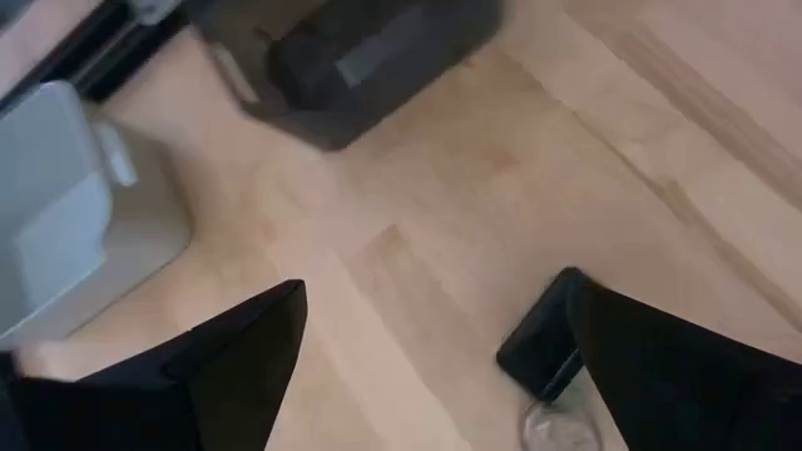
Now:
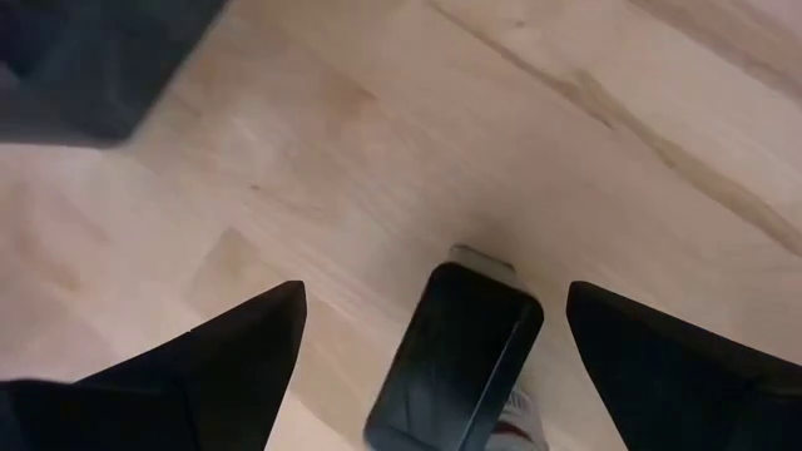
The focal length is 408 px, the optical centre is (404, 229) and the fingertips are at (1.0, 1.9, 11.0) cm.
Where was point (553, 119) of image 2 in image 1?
[644, 208]
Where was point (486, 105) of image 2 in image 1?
[597, 187]
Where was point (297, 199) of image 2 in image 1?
[446, 217]
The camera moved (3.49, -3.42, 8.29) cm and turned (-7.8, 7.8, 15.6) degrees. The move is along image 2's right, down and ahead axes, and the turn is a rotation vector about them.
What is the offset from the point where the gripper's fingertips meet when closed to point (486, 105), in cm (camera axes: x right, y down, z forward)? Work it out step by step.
Match in image 1: (597, 187)
Lens distortion: small
With the camera's turn undone = (597, 187) rotated by (7.8, -7.8, -15.6) degrees = (513, 91)
Shift in x = 513 - 486 = 27 px
Pixels from centre = 513 - 404 = 109 px
Depth = (focal length × move right - pixels from centre × move ahead) / shift = (408 × 3.49 - 109 × 8.29) / 27 = (1423.92 - 903.61) / 27 = 520.31 / 27 = 19.3 cm
Right of the camera = (x - centre x) × depth / focal length = (486 - 404) × 19.3 / 408 = 3.9 cm
Down from the camera = (y - centre y) × depth / focal length = (105 - 229) × 19.3 / 408 = -5.9 cm
Offset = (right, down, depth) - fingertips = (3.9, -5.9, 19.3) - (1.0, 1.9, 11.0) = (2.9, -7.8, 8.3) cm
Would closing now pinch that exact spot? no
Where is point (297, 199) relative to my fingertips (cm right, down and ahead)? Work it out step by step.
Match in image 1: (446, 217)
Lens distortion: small
With the camera's turn undone = (446, 217) rotated by (7.8, -7.8, -15.6) degrees = (379, 158)
Shift in x = 379 - 297 = 82 px
Pixels from centre = 379 - 404 = -25 px
Depth = (focal length × move right - pixels from centre × move ahead) / shift = (408 × 3.49 - (-25) × 8.29) / 82 = (1423.92 - (-207.25)) / 82 = 1631.17 / 82 = 19.9 cm
Right of the camera = (x - centre x) × depth / focal length = (297 - 404) × 19.9 / 408 = -5.2 cm
Down from the camera = (y - centre y) × depth / focal length = (199 - 229) × 19.9 / 408 = -1.5 cm
Offset = (right, down, depth) - fingertips = (-5.2, -1.5, 19.9) - (1.0, 1.9, 11.0) = (-6.2, -3.4, 8.9) cm
Would closing now pinch that exact spot? no
